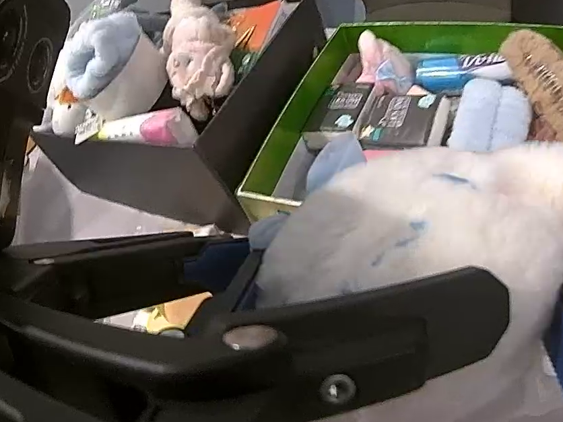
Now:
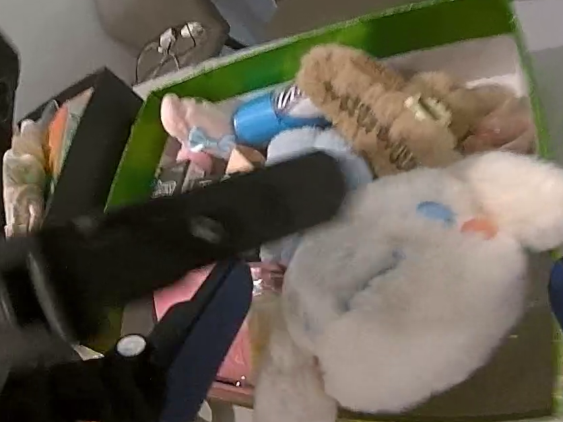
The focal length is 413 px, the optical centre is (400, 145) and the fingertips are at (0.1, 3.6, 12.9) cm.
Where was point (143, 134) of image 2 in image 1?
[328, 55]
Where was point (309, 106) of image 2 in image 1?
[500, 68]
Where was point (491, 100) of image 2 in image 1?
out of view
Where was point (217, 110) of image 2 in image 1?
[402, 56]
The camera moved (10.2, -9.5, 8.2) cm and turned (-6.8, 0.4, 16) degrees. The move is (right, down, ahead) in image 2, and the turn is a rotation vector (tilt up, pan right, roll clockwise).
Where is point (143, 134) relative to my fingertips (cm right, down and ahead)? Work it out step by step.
In image 1: (328, 55)
Lens distortion: too large to triangulate
Depth by eye: about 27.4 cm
Right of the camera: about -19.8 cm
Down from the camera: about -0.8 cm
From the fingertips = (right, down, depth) - fingertips = (-19.8, -0.8, 27.4) - (0.1, 3.6, 12.9) = (-19.9, -4.4, 14.5) cm
Between the fingers? no
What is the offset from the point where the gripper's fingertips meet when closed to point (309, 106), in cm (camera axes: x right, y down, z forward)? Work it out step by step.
In image 1: (500, 68)
Lens distortion: small
With the camera's turn undone = (500, 68) rotated by (6.8, -0.4, -16) degrees = (467, -9)
Parallax in x = 467 - 309 = 158 px
Pixels from centre = 467 - 400 = 67 px
Depth = (focal length * move right - pixels from centre * move ahead) / parallax = (413 * 10.2 - 67 * 8.2) / 158 = (4212.6 - 549.4) / 158 = 3663.2 / 158 = 23.2 cm
Right of the camera = (x - centre x) * depth / focal length = (309 - 400) * 23.2 / 413 = -5.1 cm
Down from the camera = (y - centre y) * depth / focal length = (106 - 145) * 23.2 / 413 = -2.2 cm
From the fingertips = (right, down, depth) - fingertips = (-5.1, -2.2, 23.2) - (0.1, 3.6, 12.9) = (-5.2, -5.8, 10.3) cm
Between the fingers? no
